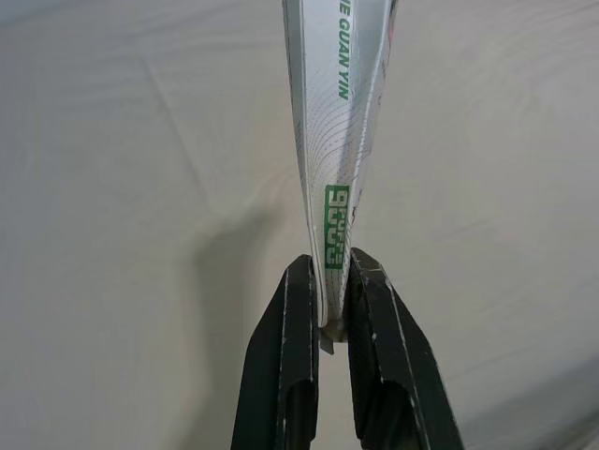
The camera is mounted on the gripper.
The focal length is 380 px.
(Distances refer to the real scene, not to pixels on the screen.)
Measured point to point, point (x=124, y=93) and point (x=173, y=352) are 32.6cm apart.
Measured point to point, point (x=532, y=137) and point (x=127, y=302) are 31.6cm apart.
Measured point to point, point (x=132, y=278) and point (x=407, y=358) are 24.6cm apart.
